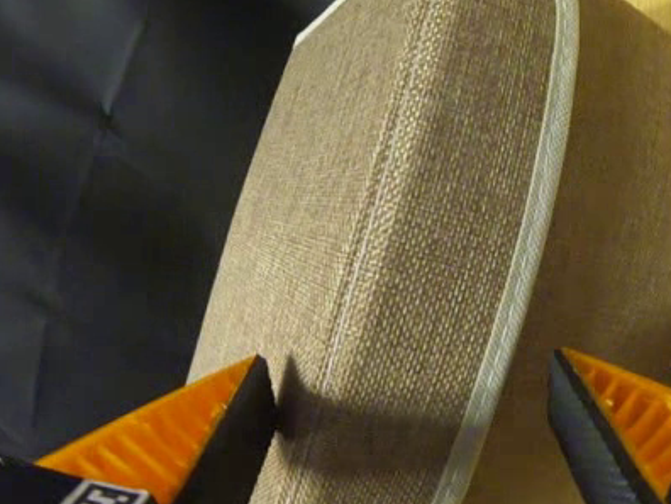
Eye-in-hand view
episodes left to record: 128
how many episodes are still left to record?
128 episodes

Compute the depth difference, point [4, 291] minus point [444, 372].
Seen from the camera, point [4, 291] lies further off than point [444, 372] by about 26.2 inches.

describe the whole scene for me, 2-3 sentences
A close-up of a tan woven-fabric item with pale trim along its edge fills the middle of the view. Dark, creased material lies to the left, and a brownish surface is on the right. Two orange and black gripper fingers poke in from the bottom corners.

Report the depth value at the point at [476, 235].
In camera coordinates, the point at [476, 235] has a depth of 5.8 inches.

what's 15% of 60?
It's 9

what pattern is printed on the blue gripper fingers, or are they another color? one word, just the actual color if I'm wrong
Orange

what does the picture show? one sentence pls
A wrist-camera close-up of a tan woven-fabric object with light edging, with a gripper's orange and black fingers at the bottom.

